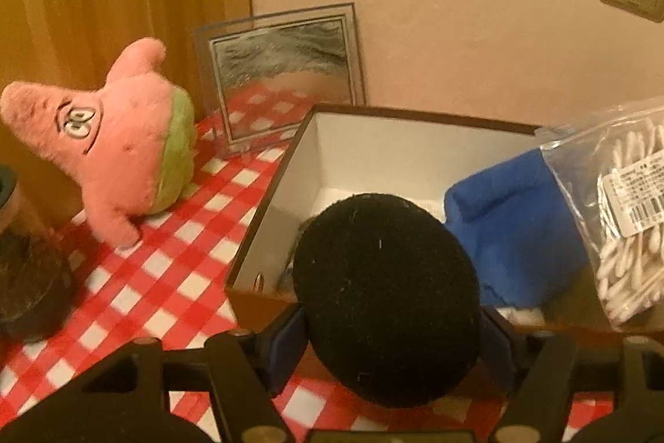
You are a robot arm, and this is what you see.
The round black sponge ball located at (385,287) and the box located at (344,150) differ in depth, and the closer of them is the round black sponge ball.
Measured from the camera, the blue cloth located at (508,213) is 0.413 m away.
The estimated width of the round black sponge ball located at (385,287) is 0.058 m.
